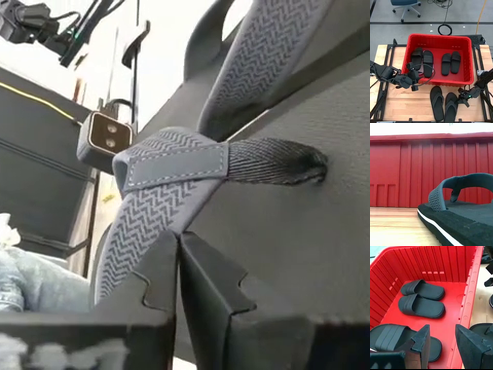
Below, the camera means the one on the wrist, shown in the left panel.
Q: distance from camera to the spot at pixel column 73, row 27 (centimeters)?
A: About 66.8 cm.
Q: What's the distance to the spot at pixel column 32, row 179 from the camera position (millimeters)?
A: Looks like 2099 mm.
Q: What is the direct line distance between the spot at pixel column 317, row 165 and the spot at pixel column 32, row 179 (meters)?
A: ~2.230 m
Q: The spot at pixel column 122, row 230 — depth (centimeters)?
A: Its depth is about 12.5 cm.
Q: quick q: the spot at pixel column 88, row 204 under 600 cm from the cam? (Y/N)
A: Y
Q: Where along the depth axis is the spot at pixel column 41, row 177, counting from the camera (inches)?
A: 84.1 in.
